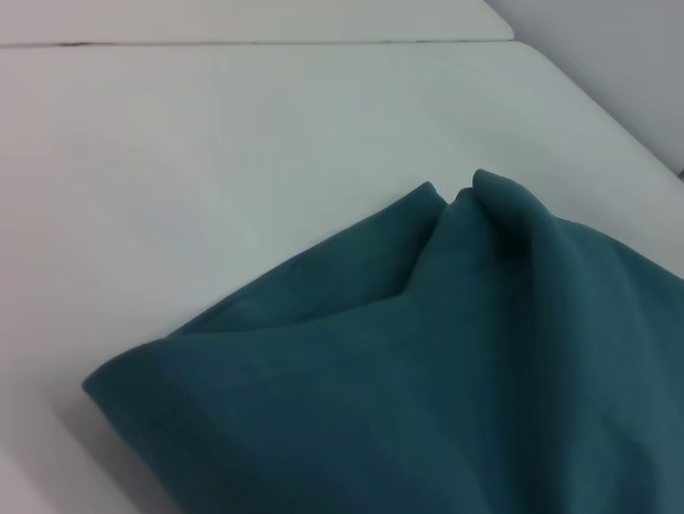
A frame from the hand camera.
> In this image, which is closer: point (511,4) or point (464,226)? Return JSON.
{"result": "point (464,226)"}
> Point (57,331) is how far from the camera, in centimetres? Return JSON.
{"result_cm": 23.2}
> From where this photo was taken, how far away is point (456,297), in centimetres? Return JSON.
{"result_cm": 31.9}
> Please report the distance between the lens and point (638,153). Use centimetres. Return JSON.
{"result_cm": 63.0}
